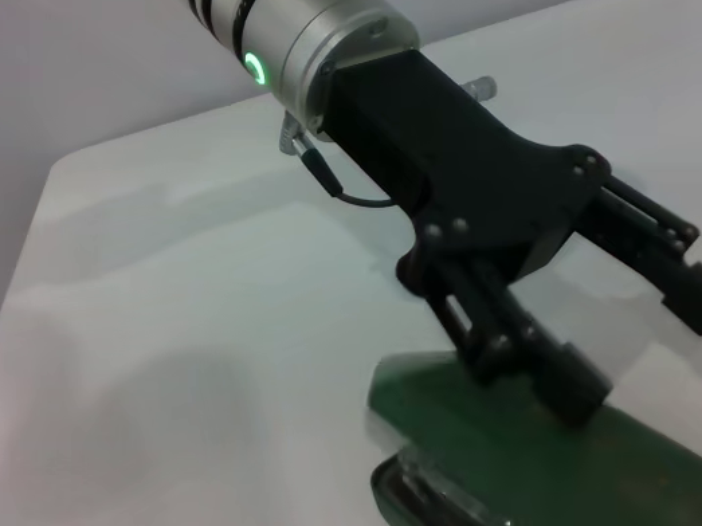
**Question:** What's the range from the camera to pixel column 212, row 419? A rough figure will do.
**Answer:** 35 cm

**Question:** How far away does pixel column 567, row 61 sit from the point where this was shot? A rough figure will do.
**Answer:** 63 cm

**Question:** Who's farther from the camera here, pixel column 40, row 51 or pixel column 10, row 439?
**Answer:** pixel column 40, row 51

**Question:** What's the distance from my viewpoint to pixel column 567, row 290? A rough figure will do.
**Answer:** 37 cm

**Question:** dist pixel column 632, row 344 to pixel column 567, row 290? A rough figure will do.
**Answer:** 5 cm

